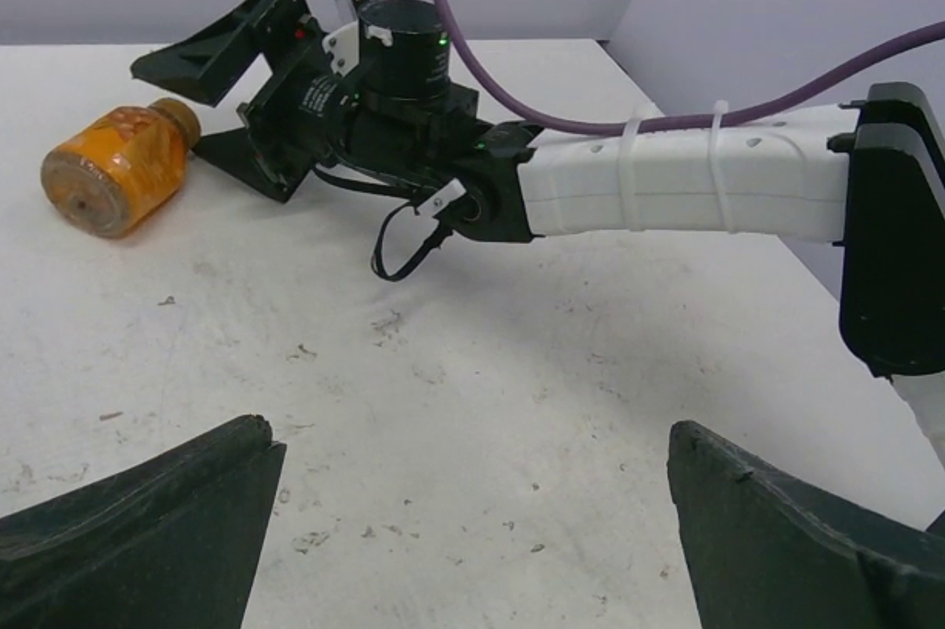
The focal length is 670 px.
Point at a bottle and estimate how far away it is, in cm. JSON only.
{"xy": [116, 170], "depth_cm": 42.3}
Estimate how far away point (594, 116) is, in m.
0.79
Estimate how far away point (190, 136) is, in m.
0.50
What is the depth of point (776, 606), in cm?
9.1
